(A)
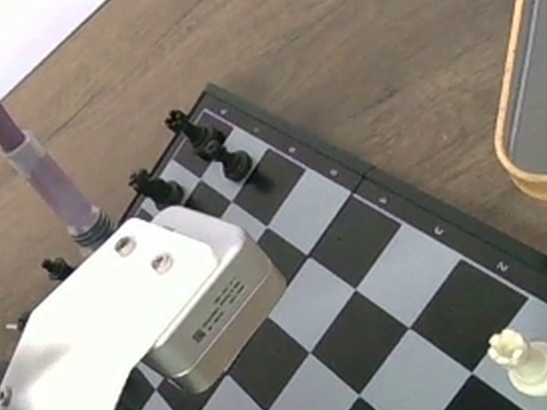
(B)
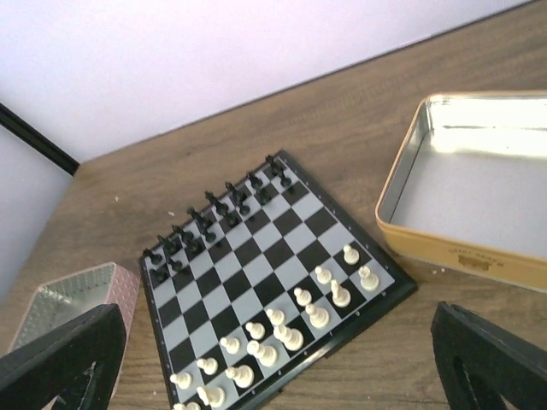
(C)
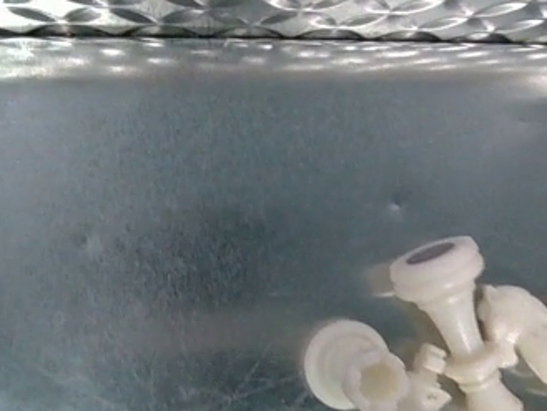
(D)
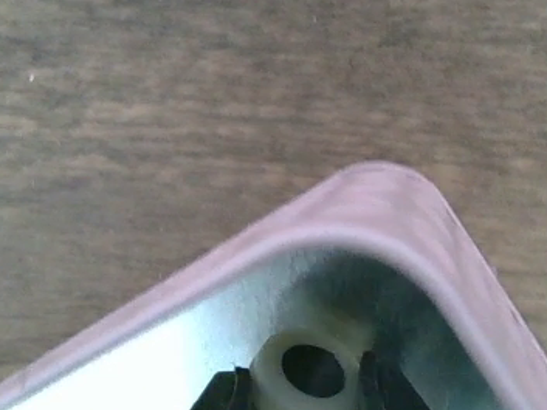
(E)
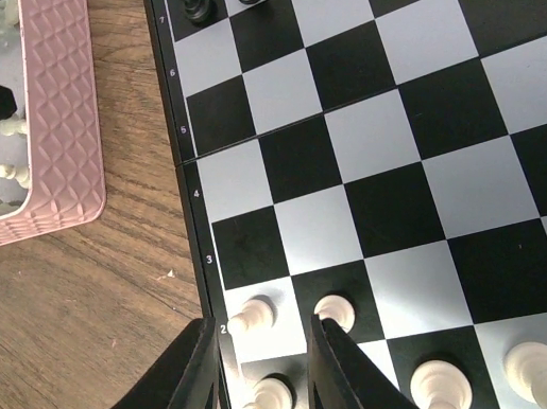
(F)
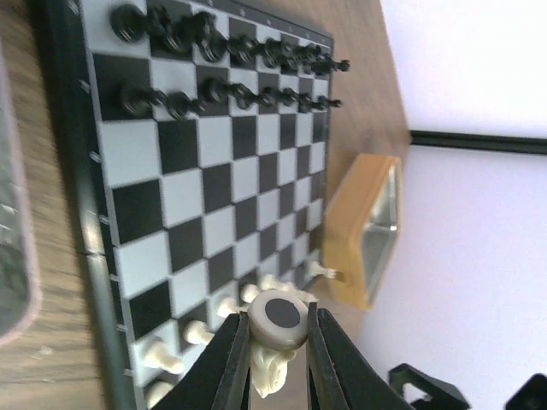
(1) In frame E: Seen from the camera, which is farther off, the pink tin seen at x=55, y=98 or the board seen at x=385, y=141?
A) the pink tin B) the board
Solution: A
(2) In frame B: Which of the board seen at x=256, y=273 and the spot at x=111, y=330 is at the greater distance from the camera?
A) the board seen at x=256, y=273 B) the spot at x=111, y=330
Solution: A
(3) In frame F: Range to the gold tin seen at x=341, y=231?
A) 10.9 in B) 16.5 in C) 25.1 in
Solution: B
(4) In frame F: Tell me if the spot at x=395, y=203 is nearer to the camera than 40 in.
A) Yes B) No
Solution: A
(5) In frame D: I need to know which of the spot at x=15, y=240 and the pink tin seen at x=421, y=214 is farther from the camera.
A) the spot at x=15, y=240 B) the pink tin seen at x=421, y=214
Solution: A
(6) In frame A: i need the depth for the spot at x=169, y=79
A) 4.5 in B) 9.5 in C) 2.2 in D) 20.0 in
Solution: D
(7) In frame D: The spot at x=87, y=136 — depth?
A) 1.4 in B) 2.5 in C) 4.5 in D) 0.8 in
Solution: C
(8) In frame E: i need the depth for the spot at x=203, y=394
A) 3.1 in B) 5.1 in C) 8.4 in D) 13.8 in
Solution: A
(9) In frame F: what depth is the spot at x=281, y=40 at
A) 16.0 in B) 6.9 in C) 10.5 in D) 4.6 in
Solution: C
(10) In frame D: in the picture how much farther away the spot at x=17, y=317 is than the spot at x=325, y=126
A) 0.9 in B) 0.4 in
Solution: A
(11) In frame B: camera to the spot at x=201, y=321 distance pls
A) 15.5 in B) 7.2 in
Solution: A
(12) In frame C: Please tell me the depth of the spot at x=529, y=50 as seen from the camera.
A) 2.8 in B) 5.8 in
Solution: B
